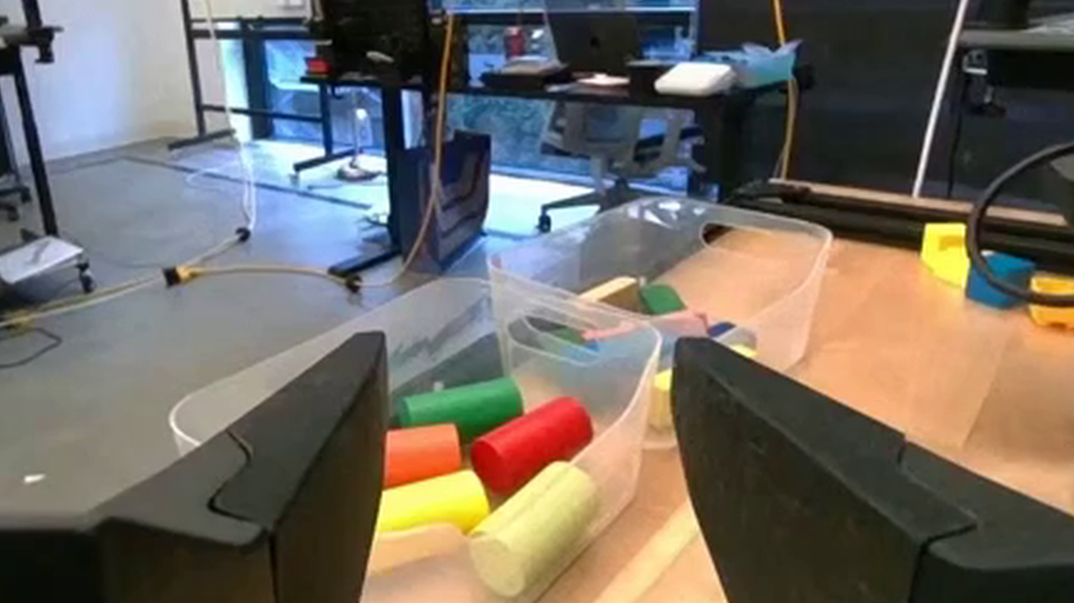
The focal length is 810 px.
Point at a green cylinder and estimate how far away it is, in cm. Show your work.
Location: (477, 405)
Edges: (401, 426), (523, 401)
Size in the image = sqrt((523 - 401)**2 + (426 - 401)**2) = 125 px
Actual size ~ 6.4 cm
Depth = focal length * actual size / size in the image = 810 * 6.4 / 125 = 41.5 cm
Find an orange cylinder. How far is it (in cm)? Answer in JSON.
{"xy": [422, 447], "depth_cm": 37.8}
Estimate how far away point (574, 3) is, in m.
2.64
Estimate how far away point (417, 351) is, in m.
0.43
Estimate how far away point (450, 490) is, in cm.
35.1
